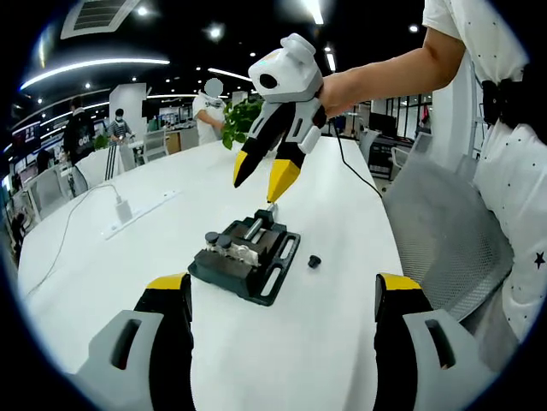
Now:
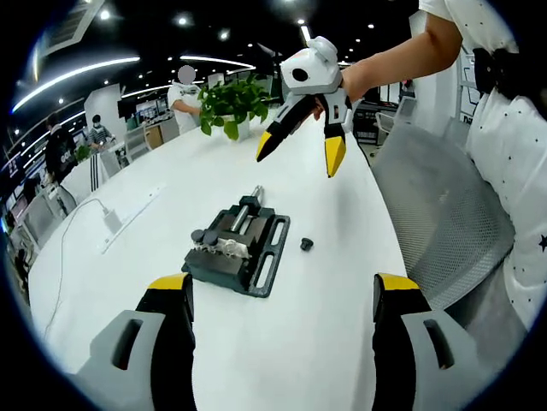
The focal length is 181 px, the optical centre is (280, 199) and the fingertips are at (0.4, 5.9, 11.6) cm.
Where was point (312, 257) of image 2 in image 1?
[318, 274]
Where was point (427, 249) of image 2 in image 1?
[429, 279]
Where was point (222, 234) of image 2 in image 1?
[235, 240]
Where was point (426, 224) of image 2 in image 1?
[430, 256]
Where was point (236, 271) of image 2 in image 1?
[244, 276]
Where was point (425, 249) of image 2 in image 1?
[427, 279]
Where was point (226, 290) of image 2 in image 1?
[230, 294]
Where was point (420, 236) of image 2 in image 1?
[424, 270]
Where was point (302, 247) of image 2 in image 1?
[309, 264]
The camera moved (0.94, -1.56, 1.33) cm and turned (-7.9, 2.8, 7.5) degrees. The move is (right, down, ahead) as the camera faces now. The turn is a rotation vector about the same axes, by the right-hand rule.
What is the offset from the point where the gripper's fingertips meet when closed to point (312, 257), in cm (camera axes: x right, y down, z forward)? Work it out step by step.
In image 1: (318, 274)
Lens distortion: too large to triangulate
Depth ≈ 24.8 cm
Right of the camera ≈ 4.6 cm
Down from the camera ≈ 8.4 cm
From the fingertips = (right, down, depth) - fingertips = (4.6, 8.4, 24.8) - (0.4, 5.9, 11.6) = (4.2, 2.5, 13.2) cm
Is that point where the fingertips would close? no
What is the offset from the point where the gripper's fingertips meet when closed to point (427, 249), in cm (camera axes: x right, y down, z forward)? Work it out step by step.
In image 1: (429, 279)
Lens distortion: too large to triangulate
Depth ≈ 20.0 cm
Right of the camera ≈ 22.5 cm
Down from the camera ≈ 7.6 cm
From the fingertips = (right, down, depth) - fingertips = (22.5, 7.6, 20.0) - (0.4, 5.9, 11.6) = (22.1, 1.7, 8.4) cm
Is that point where the fingertips would close? no
